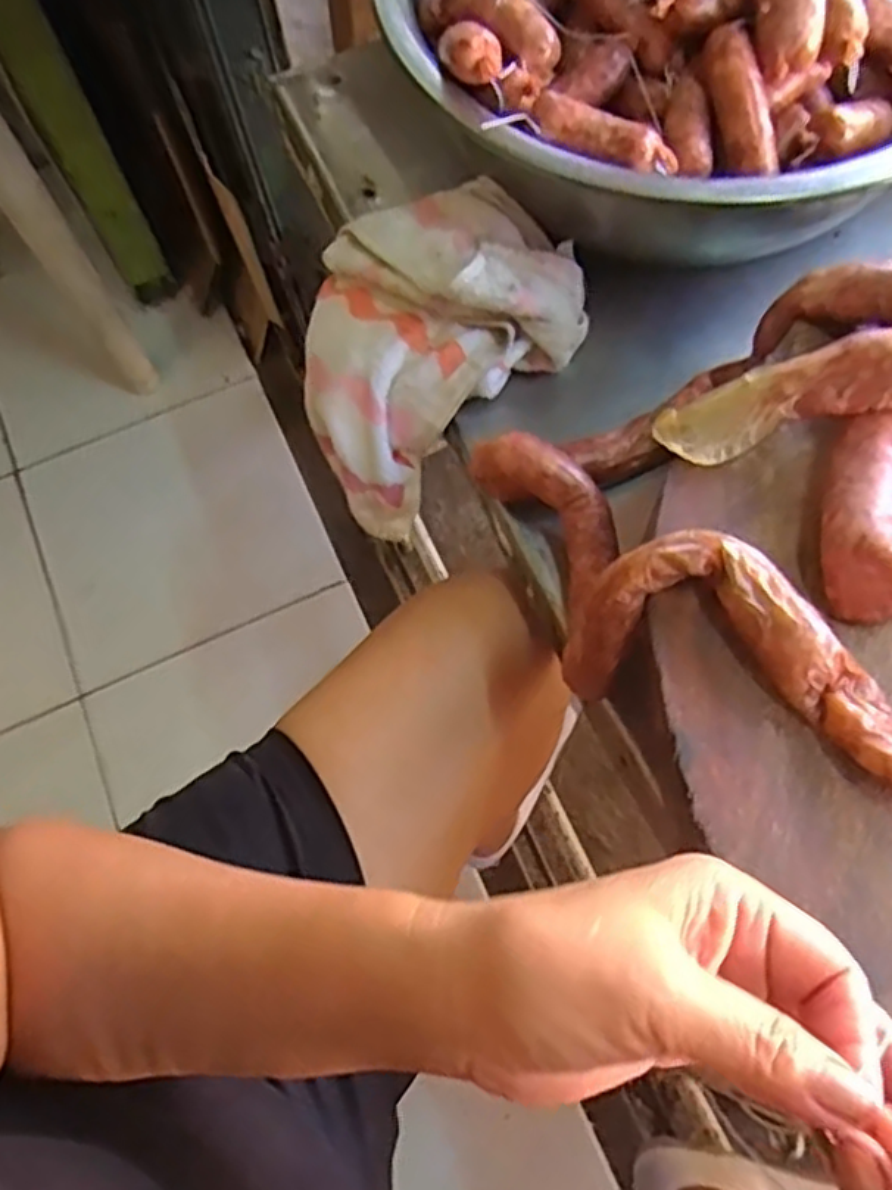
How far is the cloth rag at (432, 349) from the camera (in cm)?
54.4
